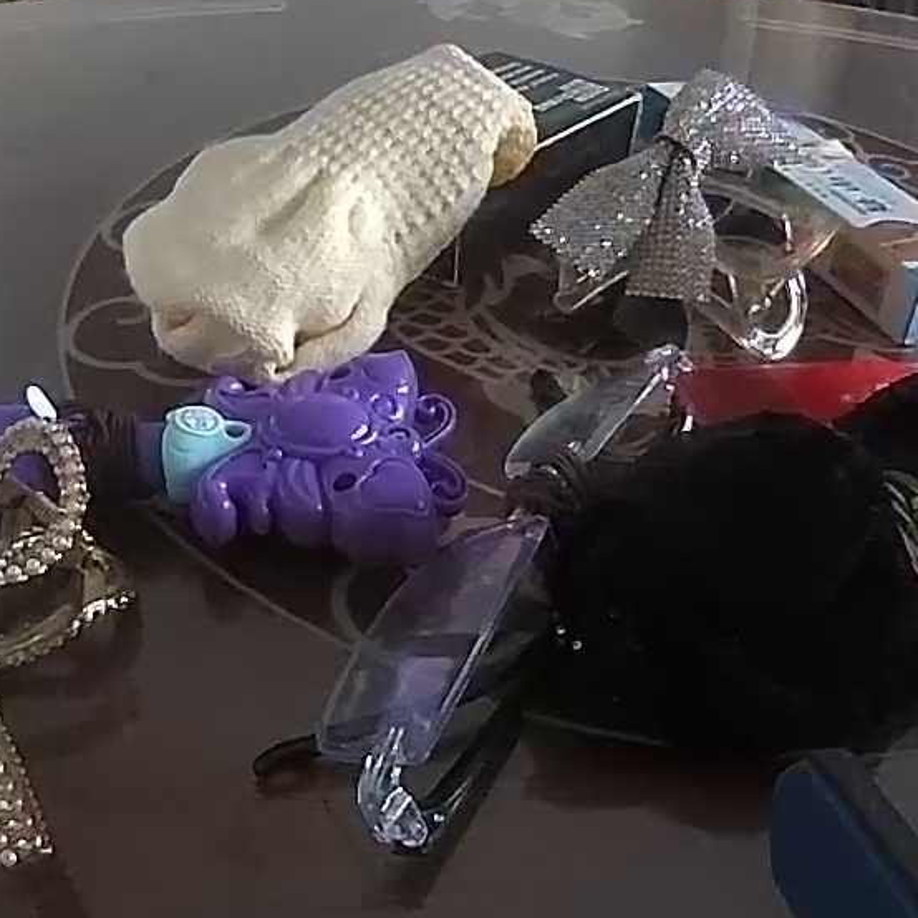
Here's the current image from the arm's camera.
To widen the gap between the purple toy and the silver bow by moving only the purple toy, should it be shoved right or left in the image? left
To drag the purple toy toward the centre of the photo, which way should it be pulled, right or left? right
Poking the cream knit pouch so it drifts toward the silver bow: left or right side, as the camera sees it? left
